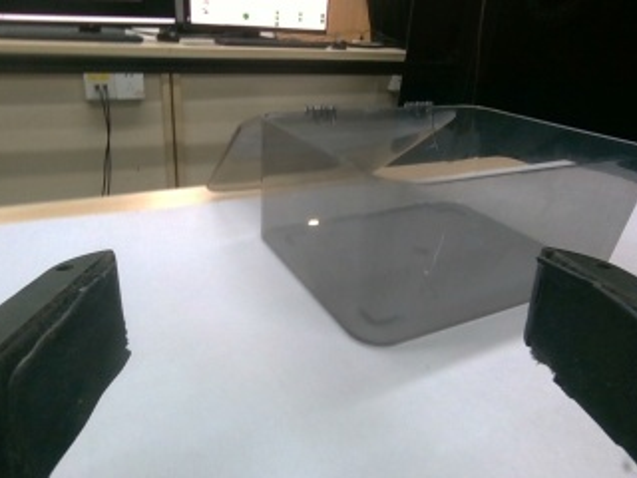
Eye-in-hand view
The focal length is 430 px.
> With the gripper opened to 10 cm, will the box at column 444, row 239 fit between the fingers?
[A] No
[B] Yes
A
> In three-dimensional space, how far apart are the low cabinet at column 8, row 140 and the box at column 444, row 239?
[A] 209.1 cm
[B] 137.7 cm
B
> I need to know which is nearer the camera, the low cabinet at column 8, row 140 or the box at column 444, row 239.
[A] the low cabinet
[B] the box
B
